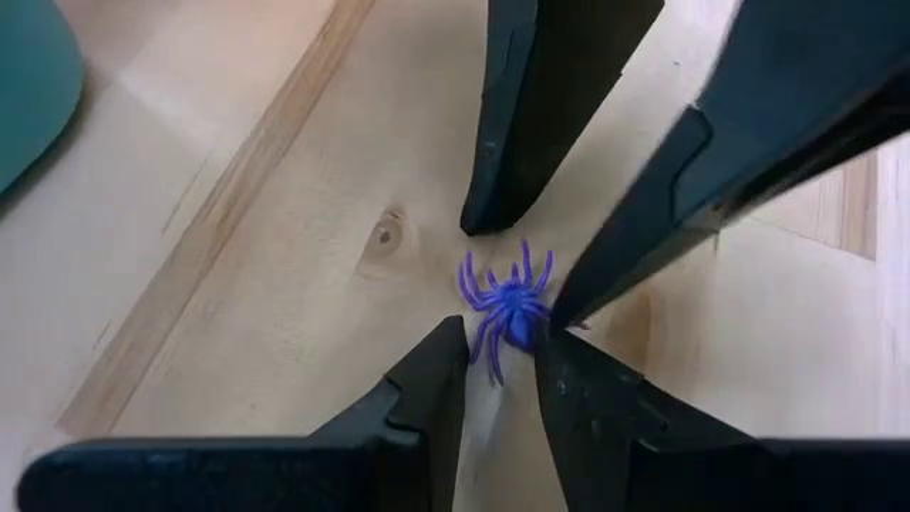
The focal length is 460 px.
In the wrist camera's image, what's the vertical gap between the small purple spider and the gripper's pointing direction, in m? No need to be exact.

Up by 0.01 meters

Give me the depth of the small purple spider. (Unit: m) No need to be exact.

Approximately 0.10 meters

